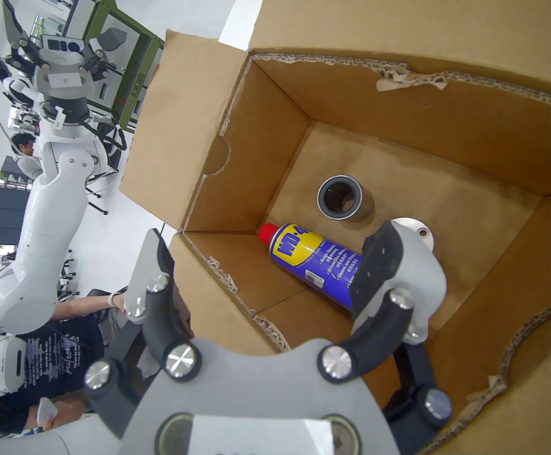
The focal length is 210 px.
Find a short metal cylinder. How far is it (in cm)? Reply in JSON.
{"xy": [342, 199], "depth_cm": 27.8}
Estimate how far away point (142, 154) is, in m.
0.275
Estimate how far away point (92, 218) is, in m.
2.715
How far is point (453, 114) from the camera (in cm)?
13.9
